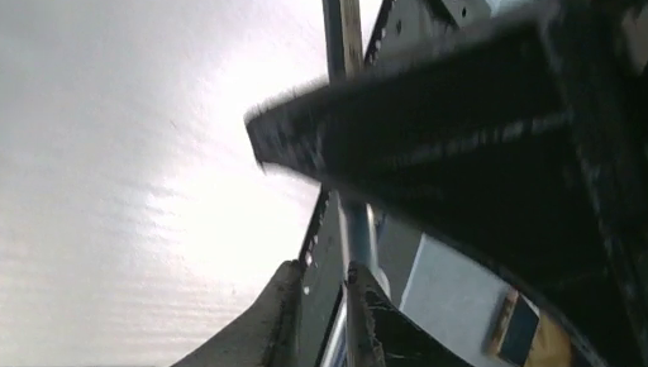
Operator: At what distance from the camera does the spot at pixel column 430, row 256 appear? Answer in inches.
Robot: 16 inches
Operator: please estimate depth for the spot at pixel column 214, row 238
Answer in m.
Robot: 0.23 meters
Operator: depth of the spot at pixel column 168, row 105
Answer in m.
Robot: 0.20 meters
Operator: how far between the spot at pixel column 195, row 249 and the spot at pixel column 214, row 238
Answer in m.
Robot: 0.01 meters
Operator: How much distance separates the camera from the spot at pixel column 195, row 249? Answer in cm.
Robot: 22 centimeters
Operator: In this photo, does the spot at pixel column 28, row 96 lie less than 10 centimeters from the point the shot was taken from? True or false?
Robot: False
